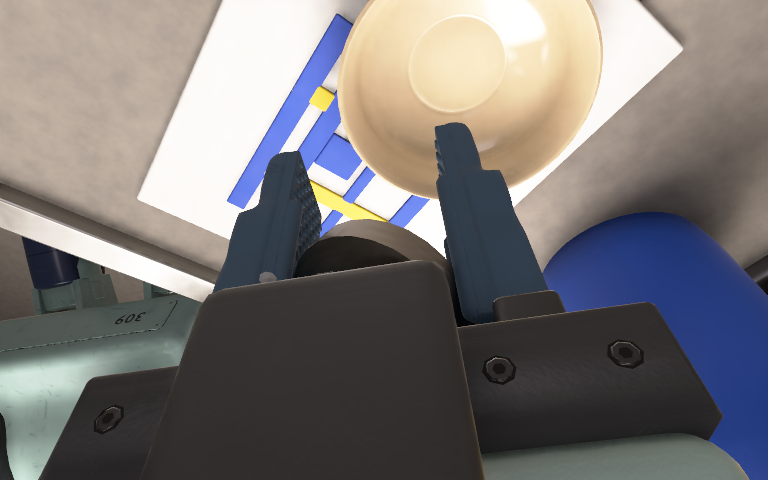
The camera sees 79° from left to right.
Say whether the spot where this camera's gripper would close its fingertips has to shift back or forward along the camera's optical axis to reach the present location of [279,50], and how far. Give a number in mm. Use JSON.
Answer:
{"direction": "forward", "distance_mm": 142}

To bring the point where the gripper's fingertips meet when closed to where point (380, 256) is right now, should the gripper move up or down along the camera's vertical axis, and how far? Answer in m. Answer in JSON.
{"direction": "down", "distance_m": 0.026}

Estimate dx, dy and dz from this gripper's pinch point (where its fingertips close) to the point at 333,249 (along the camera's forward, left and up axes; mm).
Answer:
(-54, 8, -24)

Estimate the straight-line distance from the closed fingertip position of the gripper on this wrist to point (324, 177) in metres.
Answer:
0.212

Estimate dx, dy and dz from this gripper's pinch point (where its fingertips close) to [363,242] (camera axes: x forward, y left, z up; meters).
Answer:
(-0.058, 0.001, -0.023)

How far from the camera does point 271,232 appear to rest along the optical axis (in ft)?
0.391

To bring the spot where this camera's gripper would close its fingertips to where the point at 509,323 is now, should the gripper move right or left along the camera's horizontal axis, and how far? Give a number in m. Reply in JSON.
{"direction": "right", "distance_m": 0.023}

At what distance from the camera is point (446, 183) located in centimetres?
12.2

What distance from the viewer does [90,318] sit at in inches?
22.44

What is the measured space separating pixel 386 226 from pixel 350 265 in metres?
0.012

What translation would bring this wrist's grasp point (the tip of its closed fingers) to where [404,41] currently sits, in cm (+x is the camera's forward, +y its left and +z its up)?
(12.9, -1.6, 9.9)

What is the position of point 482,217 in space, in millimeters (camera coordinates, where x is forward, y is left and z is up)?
(108, -23, 5)

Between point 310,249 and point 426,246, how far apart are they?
2.7cm

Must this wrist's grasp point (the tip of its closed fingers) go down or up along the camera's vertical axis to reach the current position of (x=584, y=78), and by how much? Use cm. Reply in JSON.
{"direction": "up", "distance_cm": 7.2}

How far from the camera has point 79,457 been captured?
0.069m

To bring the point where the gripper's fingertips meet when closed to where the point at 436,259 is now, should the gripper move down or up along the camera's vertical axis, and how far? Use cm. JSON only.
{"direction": "down", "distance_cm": 2.6}

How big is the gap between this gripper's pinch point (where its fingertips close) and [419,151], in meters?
0.175

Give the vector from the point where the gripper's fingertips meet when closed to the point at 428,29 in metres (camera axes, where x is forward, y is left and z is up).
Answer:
(0.128, -0.030, 0.106)

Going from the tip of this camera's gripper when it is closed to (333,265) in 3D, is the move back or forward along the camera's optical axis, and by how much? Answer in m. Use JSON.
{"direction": "back", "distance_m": 0.052}
